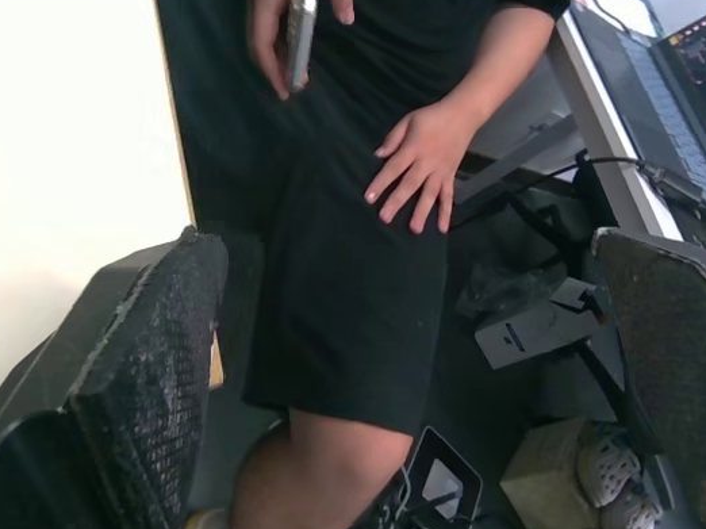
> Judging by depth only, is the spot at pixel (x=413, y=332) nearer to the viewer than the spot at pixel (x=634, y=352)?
no
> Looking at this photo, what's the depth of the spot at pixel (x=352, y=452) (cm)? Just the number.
44.8
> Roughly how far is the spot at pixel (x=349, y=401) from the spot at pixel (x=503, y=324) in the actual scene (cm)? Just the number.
89.4
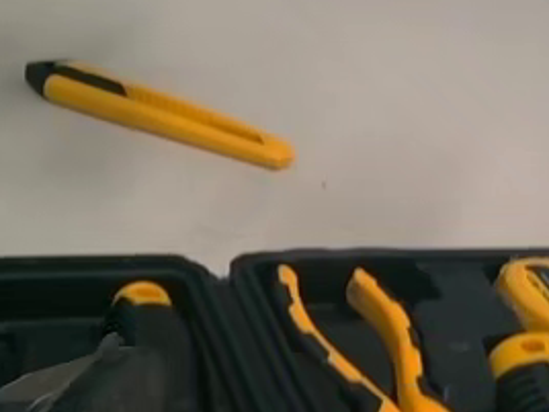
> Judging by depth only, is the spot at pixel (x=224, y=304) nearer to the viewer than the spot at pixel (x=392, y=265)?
yes
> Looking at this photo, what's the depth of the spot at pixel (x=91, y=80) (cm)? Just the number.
45.7
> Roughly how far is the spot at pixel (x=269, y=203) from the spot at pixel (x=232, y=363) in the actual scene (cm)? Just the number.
15.5
